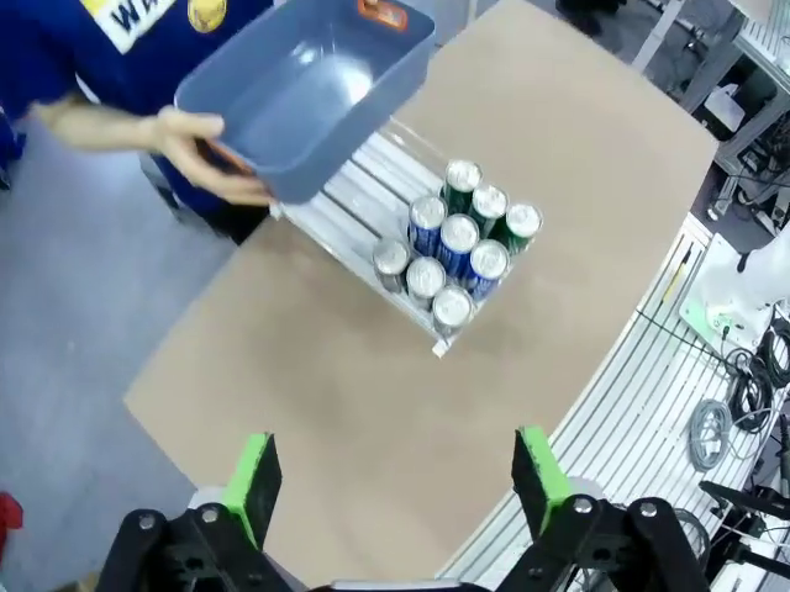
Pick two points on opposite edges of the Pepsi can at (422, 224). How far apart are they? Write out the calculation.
Physical size ≈ 4.2 cm
Edges: (409, 223), (440, 227)
Size in pixels = sqrt((440 - 409)^2 + (227 - 223)^2) = 31 px
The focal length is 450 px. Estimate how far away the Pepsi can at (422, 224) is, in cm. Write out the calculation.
Depth = focal length * physical size / size in pixels = 450 * 4.2 / 31 = 61.0 cm
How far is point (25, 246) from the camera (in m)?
1.712
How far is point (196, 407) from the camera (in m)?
0.685
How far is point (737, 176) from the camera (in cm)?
155.4
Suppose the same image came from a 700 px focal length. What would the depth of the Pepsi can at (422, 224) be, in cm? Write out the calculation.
Depth = focal length * physical size / size in pixels = 700 * 4.2 / 31 = 94.8 cm
